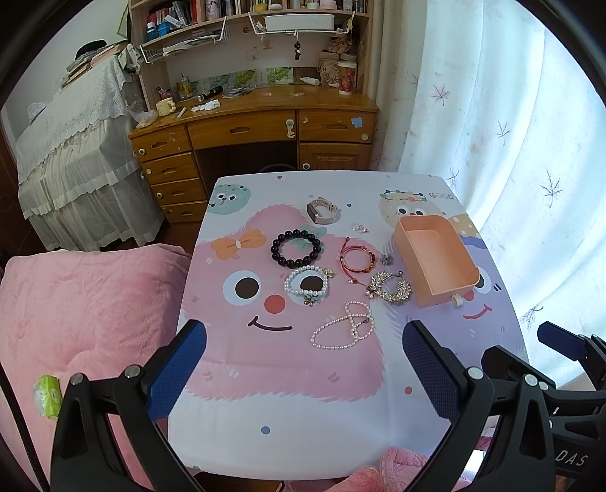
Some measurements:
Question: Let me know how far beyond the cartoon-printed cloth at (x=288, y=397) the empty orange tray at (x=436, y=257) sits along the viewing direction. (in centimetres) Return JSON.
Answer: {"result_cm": 13.4}

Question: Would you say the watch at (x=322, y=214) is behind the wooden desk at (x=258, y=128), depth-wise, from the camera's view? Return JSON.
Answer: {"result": false}

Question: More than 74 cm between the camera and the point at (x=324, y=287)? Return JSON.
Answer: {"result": false}

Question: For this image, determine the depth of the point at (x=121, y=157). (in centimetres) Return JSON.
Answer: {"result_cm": 88.1}

